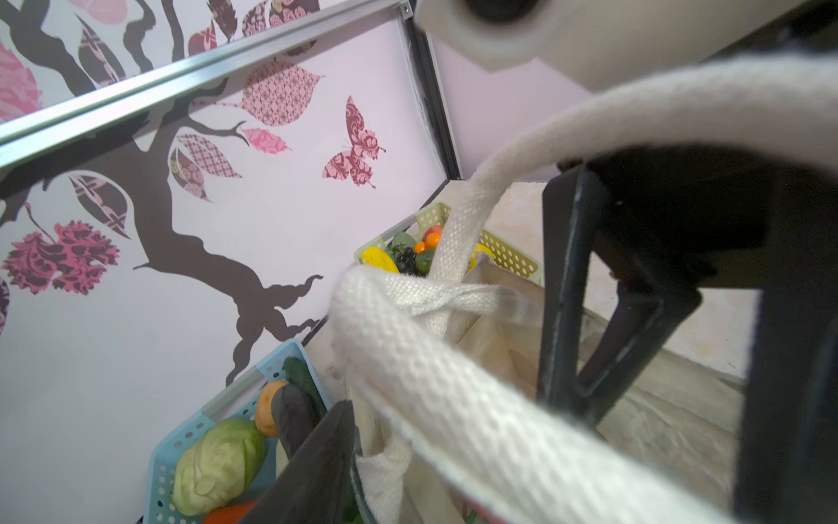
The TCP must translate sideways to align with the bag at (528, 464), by 18 millimetres right.
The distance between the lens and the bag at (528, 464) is 49 millimetres.
